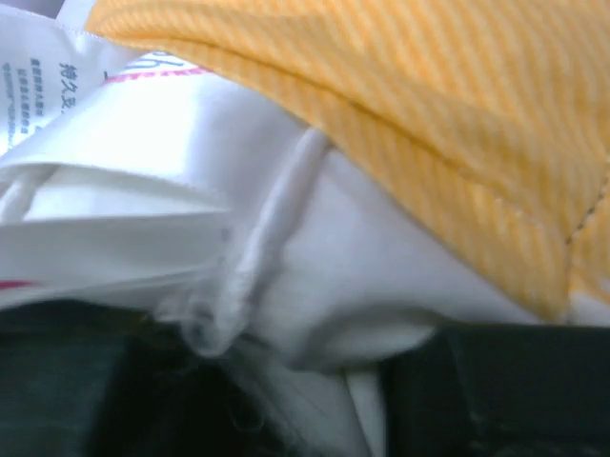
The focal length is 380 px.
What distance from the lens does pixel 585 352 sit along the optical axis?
0.033 m

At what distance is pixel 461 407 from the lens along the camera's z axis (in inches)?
1.34

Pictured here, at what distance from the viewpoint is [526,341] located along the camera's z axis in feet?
0.111

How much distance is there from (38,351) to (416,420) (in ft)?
0.140

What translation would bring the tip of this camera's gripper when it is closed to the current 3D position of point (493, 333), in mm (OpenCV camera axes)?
(20, -9, -115)

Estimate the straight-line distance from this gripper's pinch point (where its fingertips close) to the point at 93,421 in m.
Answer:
0.119

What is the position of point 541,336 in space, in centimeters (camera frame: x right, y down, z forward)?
(2.2, 1.0, 3.4)

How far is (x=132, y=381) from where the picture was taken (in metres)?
0.038

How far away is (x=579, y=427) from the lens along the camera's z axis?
29mm

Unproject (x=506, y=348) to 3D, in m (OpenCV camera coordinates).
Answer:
(0.018, 0.011, 0.033)

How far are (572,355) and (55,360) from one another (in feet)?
0.150

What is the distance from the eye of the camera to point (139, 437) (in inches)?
1.60

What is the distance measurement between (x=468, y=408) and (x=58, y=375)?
3.6 centimetres

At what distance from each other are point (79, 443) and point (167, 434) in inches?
0.80

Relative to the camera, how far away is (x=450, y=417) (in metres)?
0.037

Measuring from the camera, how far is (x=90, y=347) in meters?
0.033

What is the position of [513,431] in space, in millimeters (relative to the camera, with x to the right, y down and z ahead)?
(17, 16, 29)

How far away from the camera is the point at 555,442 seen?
0.094 feet
